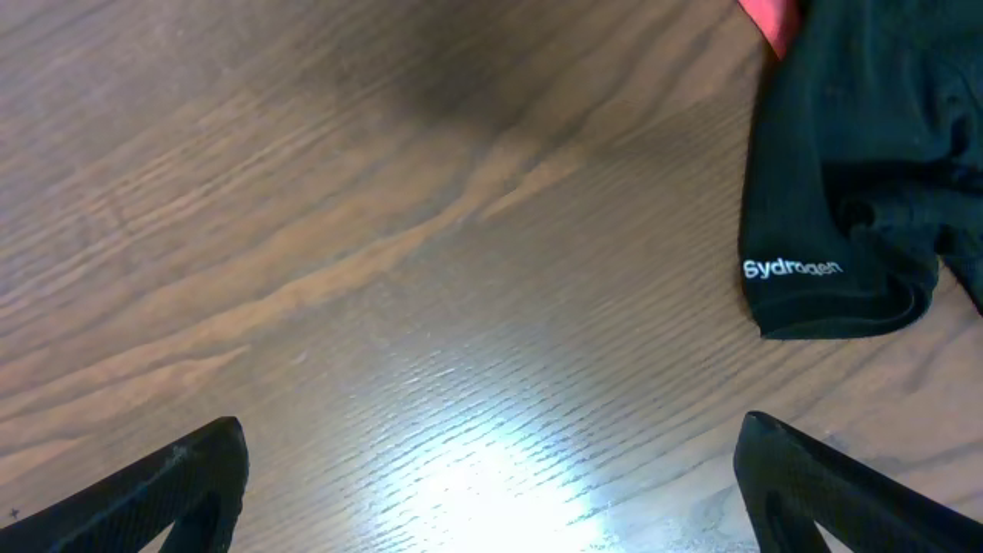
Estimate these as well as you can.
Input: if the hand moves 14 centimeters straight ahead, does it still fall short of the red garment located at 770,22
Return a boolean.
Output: True
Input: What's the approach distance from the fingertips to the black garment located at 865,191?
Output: 15.2 centimeters.
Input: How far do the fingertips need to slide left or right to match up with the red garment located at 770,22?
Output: Right 13.9 centimeters.
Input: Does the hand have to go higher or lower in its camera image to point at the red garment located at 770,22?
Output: Up.
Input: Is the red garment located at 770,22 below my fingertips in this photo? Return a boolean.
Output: False.
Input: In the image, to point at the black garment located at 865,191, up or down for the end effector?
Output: Up.
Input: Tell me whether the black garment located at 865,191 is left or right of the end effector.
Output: Right.
